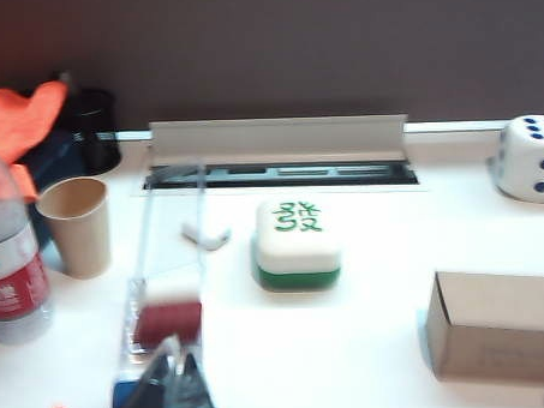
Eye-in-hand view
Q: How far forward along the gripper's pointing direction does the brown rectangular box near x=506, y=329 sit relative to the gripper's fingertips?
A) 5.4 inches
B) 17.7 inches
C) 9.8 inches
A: C
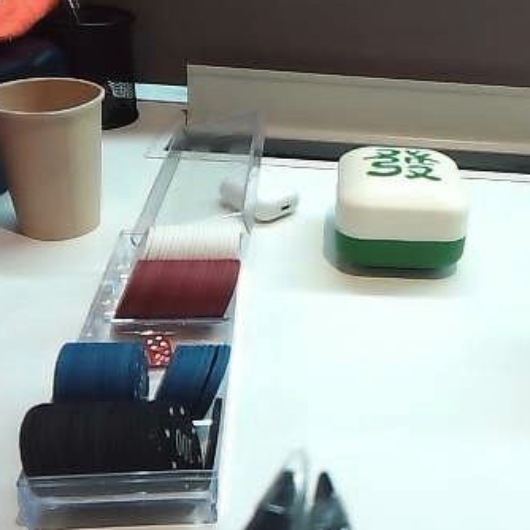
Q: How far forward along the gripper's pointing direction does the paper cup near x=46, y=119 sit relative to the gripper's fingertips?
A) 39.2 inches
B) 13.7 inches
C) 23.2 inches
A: B
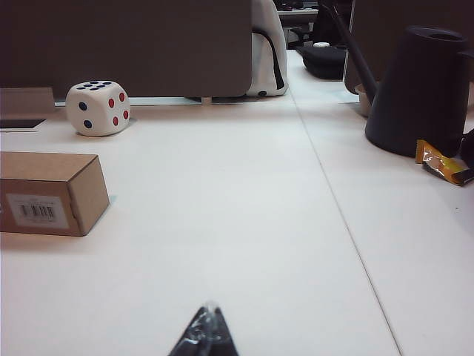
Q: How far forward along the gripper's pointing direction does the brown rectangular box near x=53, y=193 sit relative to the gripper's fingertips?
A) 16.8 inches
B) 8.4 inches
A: B
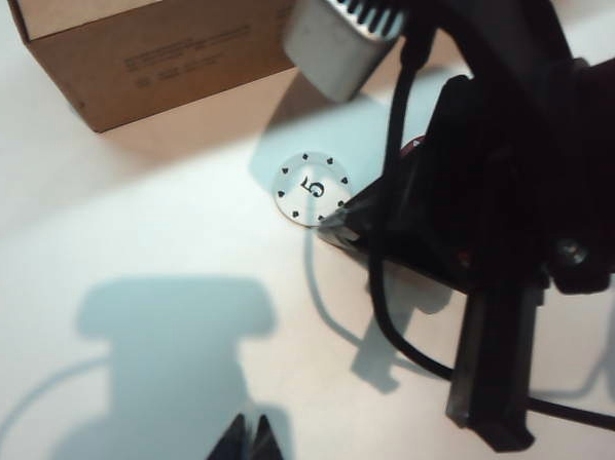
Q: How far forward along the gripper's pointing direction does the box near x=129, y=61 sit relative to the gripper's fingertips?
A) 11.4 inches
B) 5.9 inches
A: B
